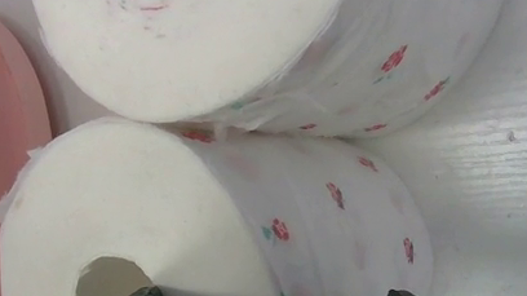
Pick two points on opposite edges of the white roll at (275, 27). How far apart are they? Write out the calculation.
True size ≈ 14.2 cm
Opposite edges: (41, 27), (491, 27)
Apparent size = 491 - 41 = 450 px
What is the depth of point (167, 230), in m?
0.14
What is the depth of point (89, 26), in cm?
14.4
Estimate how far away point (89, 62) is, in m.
0.15
